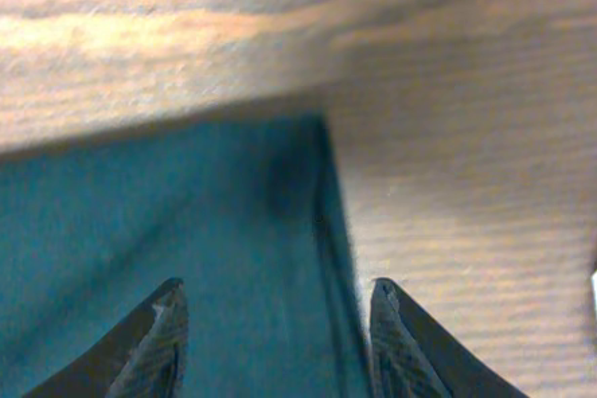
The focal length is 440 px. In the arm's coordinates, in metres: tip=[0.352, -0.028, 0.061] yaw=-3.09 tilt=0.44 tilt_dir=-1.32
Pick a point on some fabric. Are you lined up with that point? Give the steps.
Fabric: pixel (15, 252)
Going straight down, the gripper lands at: (295, 245)
Offset right in the image ≈ -0.116 m
Offset up in the image ≈ -0.006 m
Image right, in the arm's axes = (cos(yaw), sin(yaw)) = (cos(-3.09), sin(-3.09)) = (-0.999, -0.052)
Image up, in the arm's axes = (-sin(yaw), cos(yaw)) = (0.052, -0.999)
Move = offset right · image right + offset up · image up = -0.116 · (-0.999, -0.052) + (-0.006) · (0.052, -0.999) = (0.116, 0.012) m
Target = tip + move = (0.352, -0.028) + (0.116, 0.012) = (0.468, -0.016) m
Length of the move = √(0.116² + 0.012²) = 0.117 m
Lined up (within 0.02 m)? 0.117 ≥ 0.02, so no
